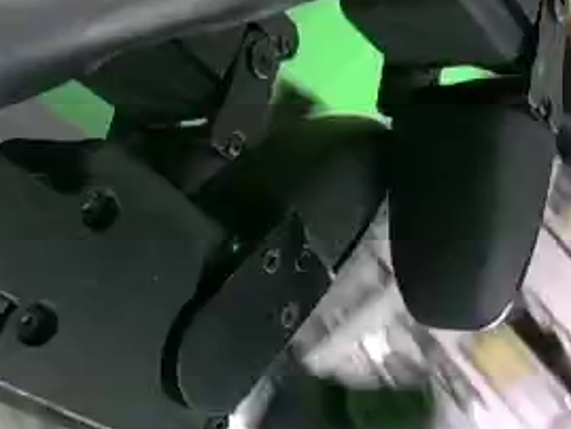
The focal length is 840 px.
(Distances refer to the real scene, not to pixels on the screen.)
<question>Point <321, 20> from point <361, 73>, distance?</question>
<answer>About 115 millimeters</answer>
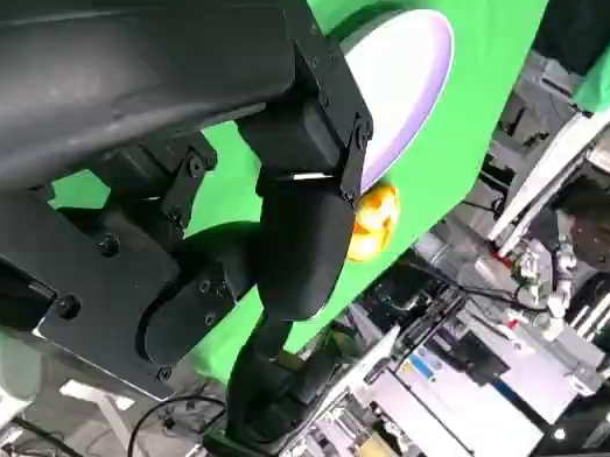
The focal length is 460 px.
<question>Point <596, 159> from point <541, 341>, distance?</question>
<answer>About 1133 millimeters</answer>
